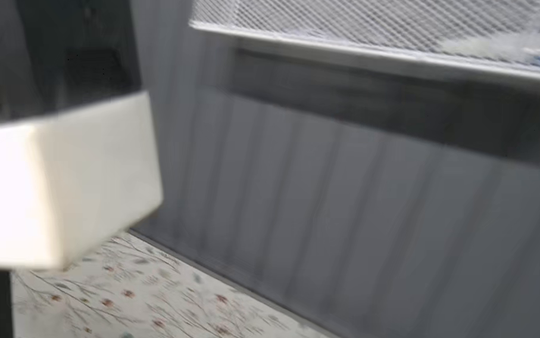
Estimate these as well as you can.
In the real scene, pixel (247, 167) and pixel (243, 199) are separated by 2.0 inches, point to point.
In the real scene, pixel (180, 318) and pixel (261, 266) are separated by 7.2 inches, point to point.
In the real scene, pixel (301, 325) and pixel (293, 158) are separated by 9.0 inches, point to point.
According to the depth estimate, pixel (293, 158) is 25.1 inches from the camera.
